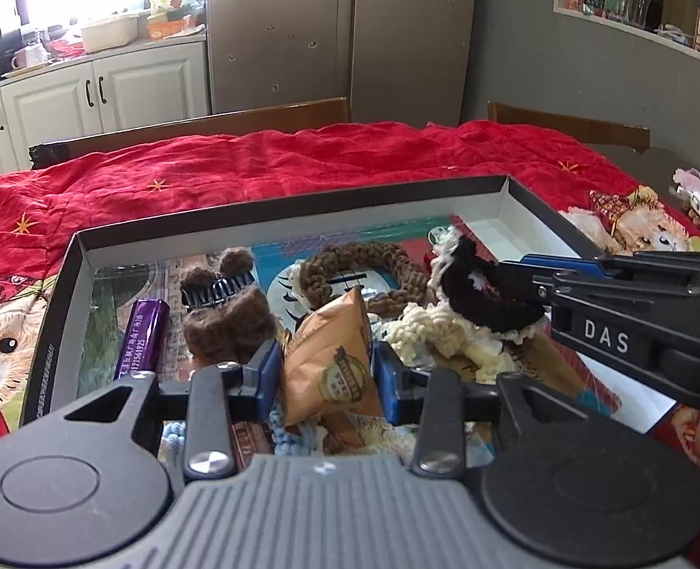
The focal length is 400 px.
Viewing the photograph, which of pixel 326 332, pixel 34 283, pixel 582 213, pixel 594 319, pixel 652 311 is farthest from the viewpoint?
pixel 582 213

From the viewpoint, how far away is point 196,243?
9.16 inches

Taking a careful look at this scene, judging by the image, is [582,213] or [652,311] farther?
[582,213]

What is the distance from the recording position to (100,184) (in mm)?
310

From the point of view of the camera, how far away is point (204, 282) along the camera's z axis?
0.186 meters

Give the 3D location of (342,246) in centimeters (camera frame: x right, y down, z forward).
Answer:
(-0.4, -2.3, 23.4)

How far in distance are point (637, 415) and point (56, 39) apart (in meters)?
2.078

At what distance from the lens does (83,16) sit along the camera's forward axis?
47.97 inches

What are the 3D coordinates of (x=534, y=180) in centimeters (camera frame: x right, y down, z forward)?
(19.7, -10.6, 37.5)

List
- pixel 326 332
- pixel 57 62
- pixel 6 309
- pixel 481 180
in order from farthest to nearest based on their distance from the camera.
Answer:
pixel 57 62
pixel 481 180
pixel 6 309
pixel 326 332

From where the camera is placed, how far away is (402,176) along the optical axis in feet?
1.170

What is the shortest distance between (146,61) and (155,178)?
4.193 ft

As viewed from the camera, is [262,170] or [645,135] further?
[645,135]

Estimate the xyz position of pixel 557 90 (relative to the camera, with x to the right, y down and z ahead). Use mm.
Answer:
(659, -584, 997)

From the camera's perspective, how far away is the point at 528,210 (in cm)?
27.8

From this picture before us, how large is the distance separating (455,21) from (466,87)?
0.301 metres

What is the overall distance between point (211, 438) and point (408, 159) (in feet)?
1.206

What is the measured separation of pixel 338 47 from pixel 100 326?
3.880ft

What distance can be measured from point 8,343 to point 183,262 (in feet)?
0.428

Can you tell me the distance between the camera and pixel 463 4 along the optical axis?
109.5cm

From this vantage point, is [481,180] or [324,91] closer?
[481,180]

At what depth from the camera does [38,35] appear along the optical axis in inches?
40.96

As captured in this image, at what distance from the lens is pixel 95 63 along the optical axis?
109.2 centimetres
